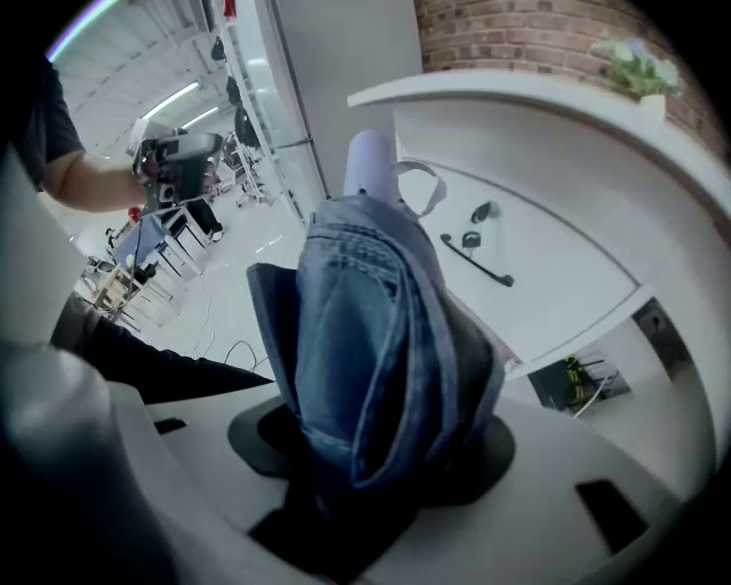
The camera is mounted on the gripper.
What is the distance between the camera and point (x=521, y=267)? (Unit: millimetres)
Answer: 162
What is the distance between the camera and point (x=257, y=253)? (Unit: millimetres)
Answer: 1220
What is the distance between the camera and point (x=527, y=337)? (Unit: millimetres)
Answer: 188
What is the distance between the camera and point (x=231, y=163)? (Unit: millimetres)
Answer: 1569
What is the distance between the camera and point (x=478, y=186)? (Unit: millimetres)
Answer: 163
